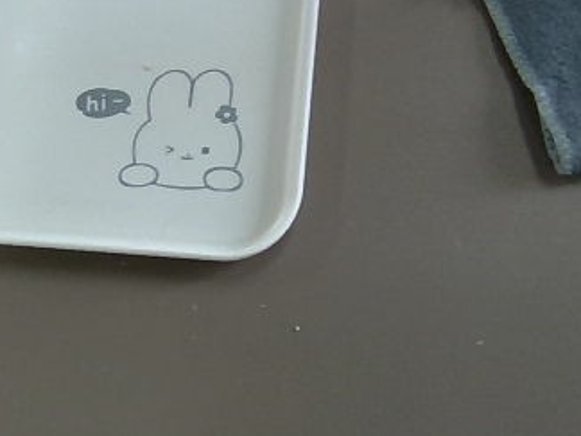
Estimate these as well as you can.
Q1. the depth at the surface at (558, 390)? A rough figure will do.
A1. About 34 centimetres.

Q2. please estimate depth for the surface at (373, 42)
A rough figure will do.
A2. About 40 centimetres.

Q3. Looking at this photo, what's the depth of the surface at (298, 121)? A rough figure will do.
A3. About 38 centimetres.

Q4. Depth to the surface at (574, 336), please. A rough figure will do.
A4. About 35 centimetres.

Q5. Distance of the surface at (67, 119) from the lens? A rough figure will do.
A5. About 40 centimetres.

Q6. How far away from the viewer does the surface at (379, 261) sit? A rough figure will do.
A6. About 37 centimetres.

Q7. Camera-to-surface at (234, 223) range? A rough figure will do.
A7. About 38 centimetres.

